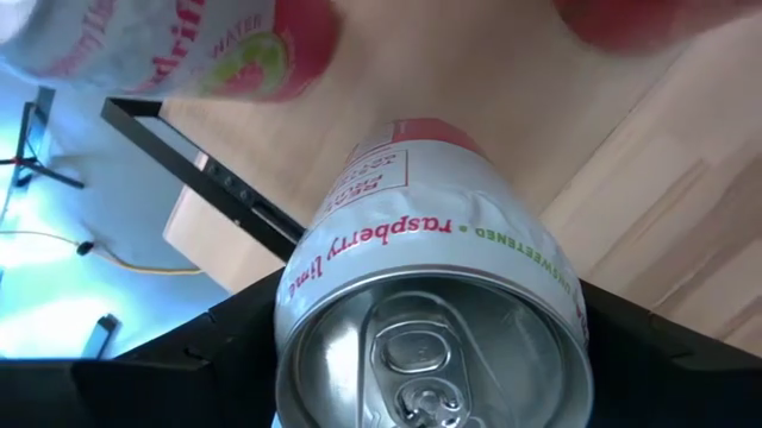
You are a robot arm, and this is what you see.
Q1. How close are the fingertips to the canned beverage near 432,325, distance-wise? Round it.
A1. 4 centimetres

